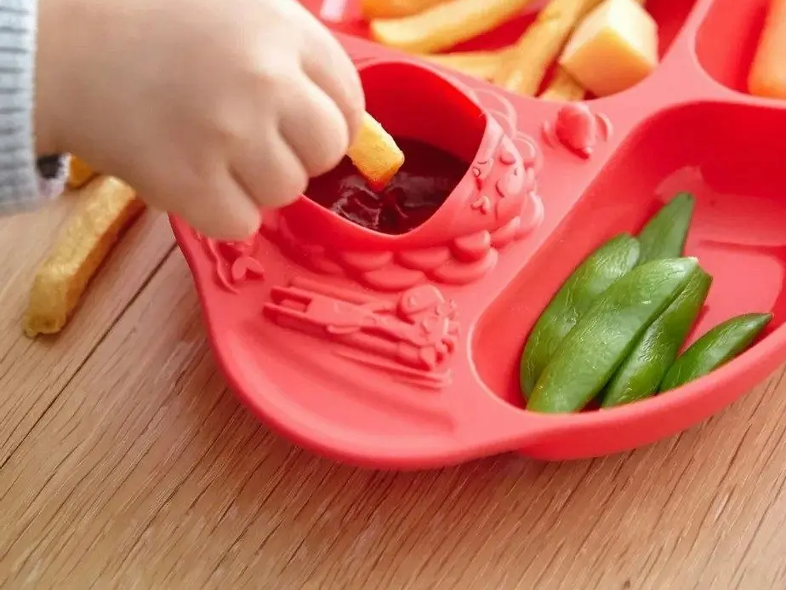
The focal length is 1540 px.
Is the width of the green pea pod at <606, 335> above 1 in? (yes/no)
No.
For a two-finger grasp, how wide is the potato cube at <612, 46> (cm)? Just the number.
2.3
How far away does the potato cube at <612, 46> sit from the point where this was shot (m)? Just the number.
0.415
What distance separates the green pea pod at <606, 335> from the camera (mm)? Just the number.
372
